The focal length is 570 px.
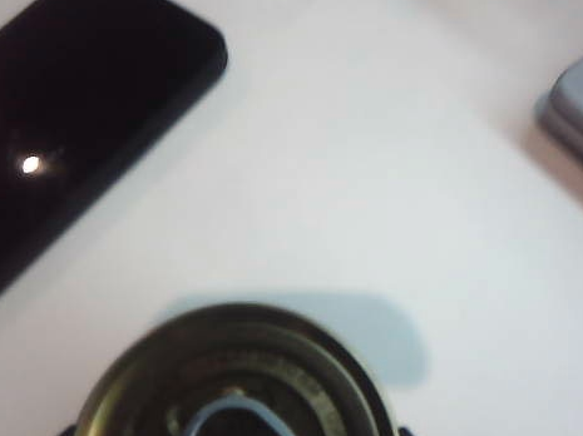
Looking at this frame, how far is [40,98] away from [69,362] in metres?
0.096

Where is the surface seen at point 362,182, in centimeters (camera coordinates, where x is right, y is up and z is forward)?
(2.5, 1.2, 19.6)

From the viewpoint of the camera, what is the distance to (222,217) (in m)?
0.193

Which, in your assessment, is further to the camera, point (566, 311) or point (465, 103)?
point (465, 103)

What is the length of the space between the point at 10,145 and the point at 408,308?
0.145 metres

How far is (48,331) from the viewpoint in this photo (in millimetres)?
178

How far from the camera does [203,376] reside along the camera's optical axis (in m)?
0.098

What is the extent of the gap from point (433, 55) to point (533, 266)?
0.295ft

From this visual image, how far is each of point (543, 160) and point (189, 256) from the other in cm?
12.4

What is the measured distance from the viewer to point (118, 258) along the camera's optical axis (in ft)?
0.617

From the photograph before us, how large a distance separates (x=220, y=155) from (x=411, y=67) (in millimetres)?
81

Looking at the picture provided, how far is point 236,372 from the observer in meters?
0.097

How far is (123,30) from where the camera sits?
0.219 meters

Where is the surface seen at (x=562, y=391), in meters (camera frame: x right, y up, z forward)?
(0.077, -0.049, 0.162)

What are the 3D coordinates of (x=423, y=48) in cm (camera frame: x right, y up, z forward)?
(5.1, 6.6, 22.2)

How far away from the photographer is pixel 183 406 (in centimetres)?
9.6

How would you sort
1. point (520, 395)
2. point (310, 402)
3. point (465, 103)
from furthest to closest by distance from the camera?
point (465, 103), point (520, 395), point (310, 402)

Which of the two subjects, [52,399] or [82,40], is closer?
[52,399]

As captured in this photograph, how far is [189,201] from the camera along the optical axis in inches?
7.74

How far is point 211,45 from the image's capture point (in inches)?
8.38

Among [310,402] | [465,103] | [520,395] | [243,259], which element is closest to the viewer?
[310,402]

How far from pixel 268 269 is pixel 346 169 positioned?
0.149ft

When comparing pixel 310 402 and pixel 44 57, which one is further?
pixel 44 57
